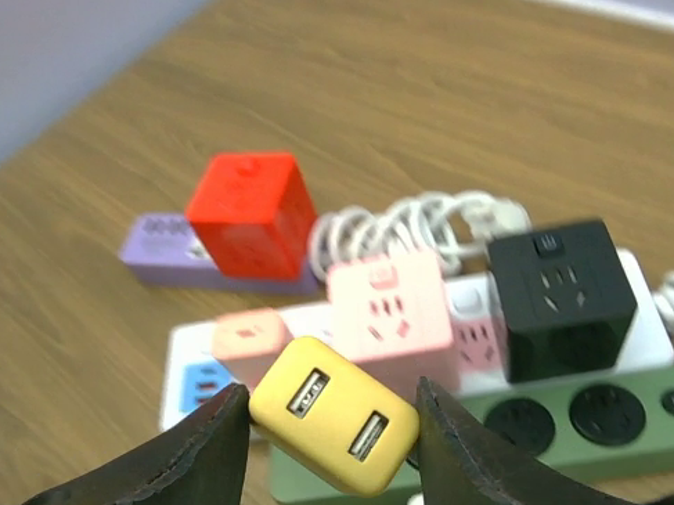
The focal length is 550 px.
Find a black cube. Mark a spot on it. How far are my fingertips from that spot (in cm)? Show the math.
Where the fingertips would meet: at (333, 395), depth: about 14.9 cm
Black cube: at (561, 296), depth: about 25.4 cm
Forward = object depth - fingertip depth = 25.4 - 14.9 = 10.5 cm
Right of the fingertips: about 10.2 cm
Down from the fingertips: about -3.2 cm
Straight-line distance = sqrt(forward^2 + right^2 + down^2) = sqrt(10.5^2 + 10.2^2 + (-3.2)^2) = 15.0 cm
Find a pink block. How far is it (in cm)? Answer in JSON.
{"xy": [385, 309], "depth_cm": 27.2}
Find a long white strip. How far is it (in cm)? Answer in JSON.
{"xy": [193, 370], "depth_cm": 35.1}
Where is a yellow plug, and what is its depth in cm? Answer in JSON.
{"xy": [330, 414], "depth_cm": 13.2}
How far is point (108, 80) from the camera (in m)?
0.62
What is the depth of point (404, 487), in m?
0.28
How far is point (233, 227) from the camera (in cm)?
33.3
